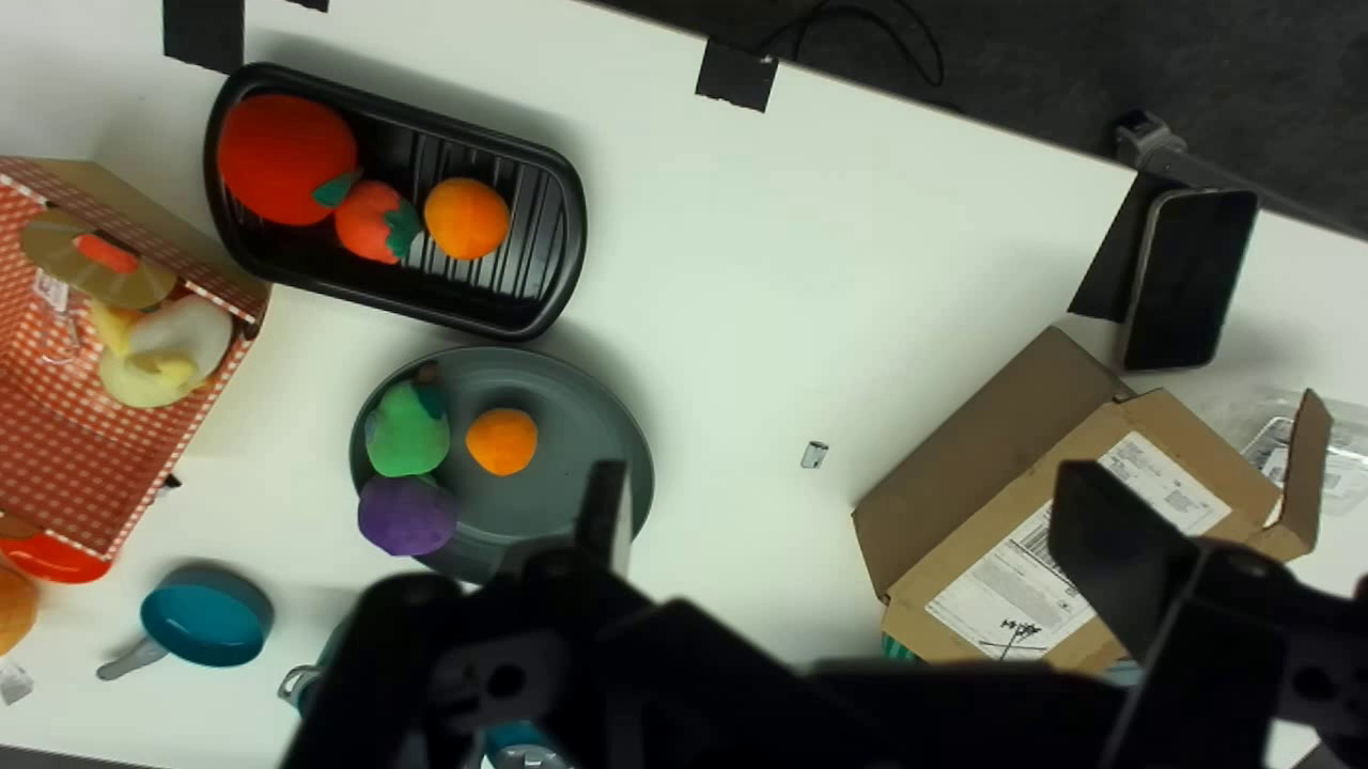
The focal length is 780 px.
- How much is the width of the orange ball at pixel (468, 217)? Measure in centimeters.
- about 5.8 centimeters
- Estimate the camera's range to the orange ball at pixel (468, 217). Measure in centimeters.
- about 54.3 centimeters
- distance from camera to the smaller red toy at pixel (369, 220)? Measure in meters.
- about 0.535 meters
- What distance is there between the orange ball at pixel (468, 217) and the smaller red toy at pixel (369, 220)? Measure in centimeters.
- about 6.6 centimeters
